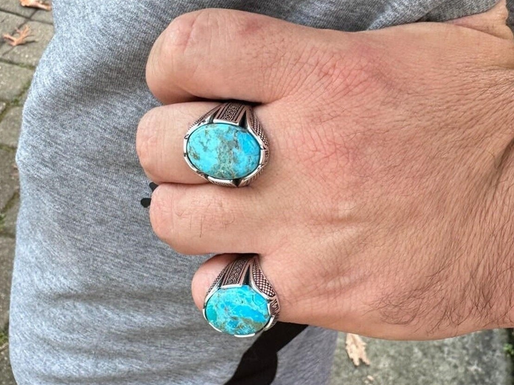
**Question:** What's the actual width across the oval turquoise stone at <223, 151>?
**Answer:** About 0.013 m, judging by the image.

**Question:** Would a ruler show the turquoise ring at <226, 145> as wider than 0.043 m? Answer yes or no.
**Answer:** no

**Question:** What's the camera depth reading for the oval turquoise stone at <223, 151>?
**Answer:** It's about 0.254 m away.

